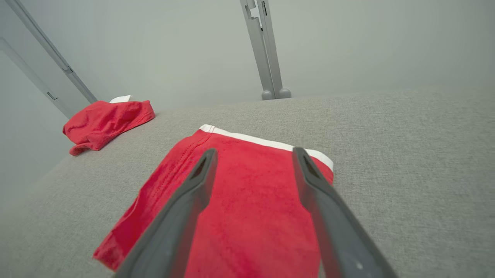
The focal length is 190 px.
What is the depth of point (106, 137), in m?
0.409
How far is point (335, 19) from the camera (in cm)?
48.6
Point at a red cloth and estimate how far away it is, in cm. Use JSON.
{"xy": [105, 119], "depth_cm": 44.5}
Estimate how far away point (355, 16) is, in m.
0.468
